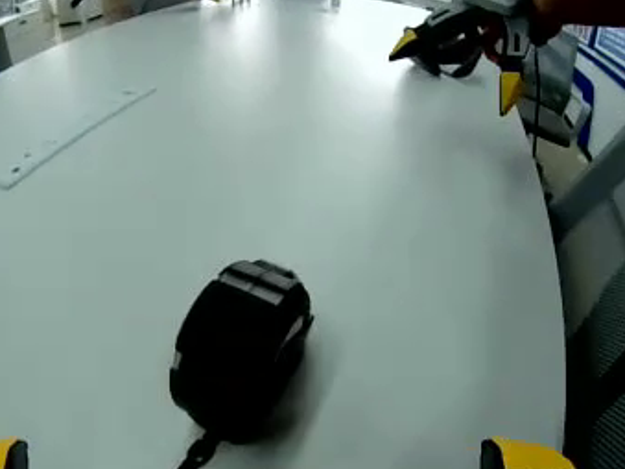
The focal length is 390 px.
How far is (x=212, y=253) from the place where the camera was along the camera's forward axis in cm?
30.8

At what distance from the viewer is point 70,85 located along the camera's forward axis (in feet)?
1.989

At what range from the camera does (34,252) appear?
0.942 ft

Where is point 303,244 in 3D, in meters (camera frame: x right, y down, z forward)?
(-0.008, 0.008, 0.326)

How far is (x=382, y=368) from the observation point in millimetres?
247

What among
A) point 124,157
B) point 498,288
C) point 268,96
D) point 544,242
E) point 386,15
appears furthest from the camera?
point 386,15

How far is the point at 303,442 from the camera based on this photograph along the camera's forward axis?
7.92 inches

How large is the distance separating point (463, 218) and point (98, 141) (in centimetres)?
44.3

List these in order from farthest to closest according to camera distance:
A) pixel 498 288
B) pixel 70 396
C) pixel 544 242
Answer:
1. pixel 544 242
2. pixel 498 288
3. pixel 70 396

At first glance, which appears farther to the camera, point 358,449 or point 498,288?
point 498,288

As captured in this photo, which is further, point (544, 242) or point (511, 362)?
point (544, 242)

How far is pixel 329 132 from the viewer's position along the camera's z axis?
1.586ft

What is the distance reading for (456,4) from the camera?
0.390 m

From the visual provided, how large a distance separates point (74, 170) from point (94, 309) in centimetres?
21.9

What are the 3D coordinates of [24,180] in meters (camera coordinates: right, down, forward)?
(-0.338, -0.073, 0.370)

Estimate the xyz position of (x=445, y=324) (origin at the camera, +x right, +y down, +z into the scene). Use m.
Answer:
(0.102, 0.066, 0.279)

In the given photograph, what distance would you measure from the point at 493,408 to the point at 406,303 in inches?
4.10

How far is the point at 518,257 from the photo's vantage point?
344mm

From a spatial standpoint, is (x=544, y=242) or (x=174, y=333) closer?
(x=174, y=333)

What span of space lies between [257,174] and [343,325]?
197mm

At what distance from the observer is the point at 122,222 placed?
32.6 cm

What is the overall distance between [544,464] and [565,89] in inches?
97.59

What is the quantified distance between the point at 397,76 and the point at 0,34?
336.1cm
